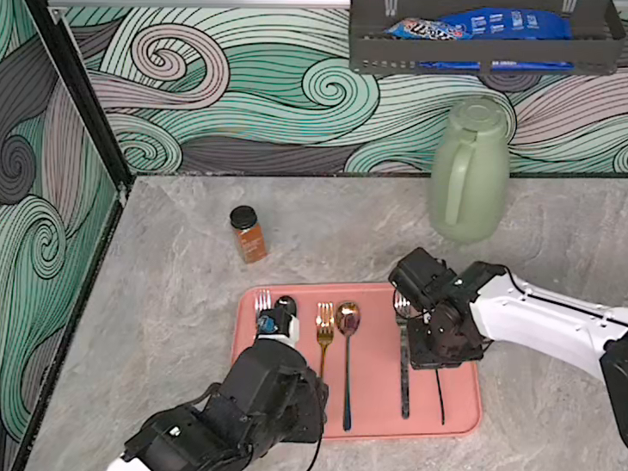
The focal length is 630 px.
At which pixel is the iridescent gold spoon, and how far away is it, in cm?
(348, 315), 100.2 cm
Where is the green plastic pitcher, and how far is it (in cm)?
(469, 181), 98.1 cm
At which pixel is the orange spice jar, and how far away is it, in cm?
(253, 239), 105.9 cm
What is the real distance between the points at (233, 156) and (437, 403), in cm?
64.4
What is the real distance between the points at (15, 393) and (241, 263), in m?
0.39
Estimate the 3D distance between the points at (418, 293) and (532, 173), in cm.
59.5
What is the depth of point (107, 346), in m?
1.00
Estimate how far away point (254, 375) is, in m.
0.57
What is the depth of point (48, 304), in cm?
102.0
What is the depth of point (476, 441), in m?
0.90
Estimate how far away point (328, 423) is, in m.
0.91
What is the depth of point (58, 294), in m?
1.05
